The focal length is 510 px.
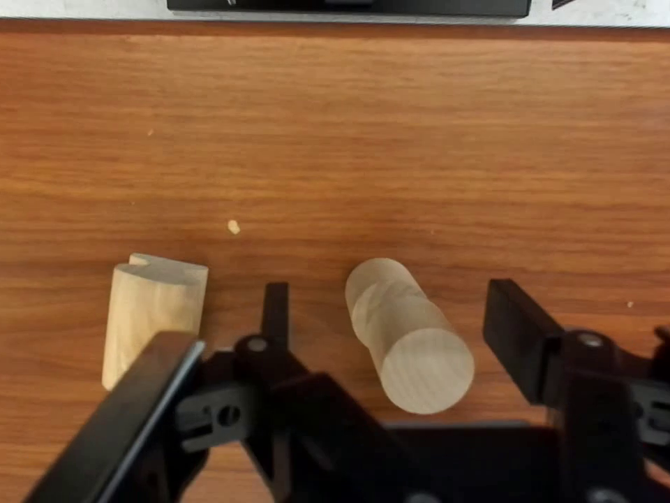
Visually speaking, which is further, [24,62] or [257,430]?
[24,62]

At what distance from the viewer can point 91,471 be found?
0.079m

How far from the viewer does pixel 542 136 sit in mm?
210

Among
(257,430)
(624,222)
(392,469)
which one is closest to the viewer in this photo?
(392,469)

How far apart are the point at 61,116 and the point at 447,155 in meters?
0.155

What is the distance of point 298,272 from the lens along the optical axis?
8.59 inches

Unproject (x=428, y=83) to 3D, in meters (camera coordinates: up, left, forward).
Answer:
(0.066, -0.036, 0.203)

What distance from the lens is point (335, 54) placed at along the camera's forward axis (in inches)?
7.82

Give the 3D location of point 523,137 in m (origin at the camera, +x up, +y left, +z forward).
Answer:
(0.045, -0.075, 0.210)

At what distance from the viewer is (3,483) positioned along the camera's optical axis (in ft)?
0.777

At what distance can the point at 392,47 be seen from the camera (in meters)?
0.199

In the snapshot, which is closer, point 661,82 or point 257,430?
point 257,430

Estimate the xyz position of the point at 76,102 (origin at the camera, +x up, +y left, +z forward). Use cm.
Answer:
(5.9, 10.2, 19.8)

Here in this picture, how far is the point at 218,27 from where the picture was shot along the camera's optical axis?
0.643 feet

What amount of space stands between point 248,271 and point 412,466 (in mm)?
151

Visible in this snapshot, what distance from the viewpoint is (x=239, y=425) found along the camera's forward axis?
0.385ft

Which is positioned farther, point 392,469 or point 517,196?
point 517,196

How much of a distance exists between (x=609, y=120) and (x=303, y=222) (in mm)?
129

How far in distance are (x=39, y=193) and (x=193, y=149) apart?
6.7 cm

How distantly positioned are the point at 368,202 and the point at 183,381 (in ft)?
0.414

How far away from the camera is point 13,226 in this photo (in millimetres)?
208

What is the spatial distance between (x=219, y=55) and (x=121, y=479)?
16.3 cm

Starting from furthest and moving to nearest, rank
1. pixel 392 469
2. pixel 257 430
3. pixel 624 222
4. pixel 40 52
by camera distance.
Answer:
pixel 624 222 → pixel 40 52 → pixel 257 430 → pixel 392 469
